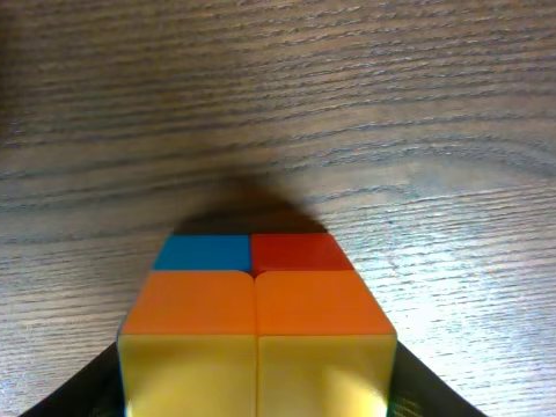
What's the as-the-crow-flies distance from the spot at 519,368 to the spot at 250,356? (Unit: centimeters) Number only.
11.8
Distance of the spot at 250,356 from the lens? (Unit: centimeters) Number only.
6.7
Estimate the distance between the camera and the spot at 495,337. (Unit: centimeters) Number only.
13.4
